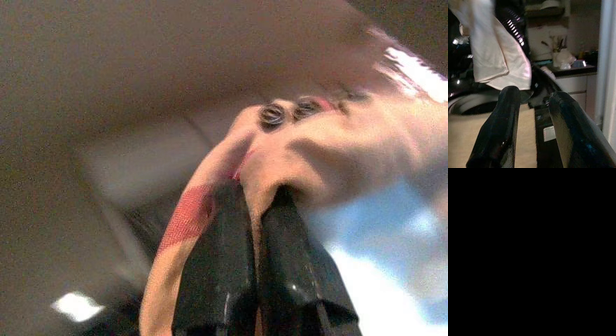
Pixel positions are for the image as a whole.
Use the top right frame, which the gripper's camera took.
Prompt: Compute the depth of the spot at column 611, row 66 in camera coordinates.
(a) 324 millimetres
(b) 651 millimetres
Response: a

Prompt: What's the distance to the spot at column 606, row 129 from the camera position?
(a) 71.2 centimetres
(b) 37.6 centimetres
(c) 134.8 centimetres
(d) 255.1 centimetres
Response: b

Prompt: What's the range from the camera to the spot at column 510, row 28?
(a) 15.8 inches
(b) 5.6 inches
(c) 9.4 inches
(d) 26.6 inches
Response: d

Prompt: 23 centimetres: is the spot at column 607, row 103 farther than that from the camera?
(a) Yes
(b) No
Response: a

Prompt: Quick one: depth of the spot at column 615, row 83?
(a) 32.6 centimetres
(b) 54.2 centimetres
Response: a

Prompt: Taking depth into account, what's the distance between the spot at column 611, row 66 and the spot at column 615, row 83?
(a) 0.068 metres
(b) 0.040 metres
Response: b

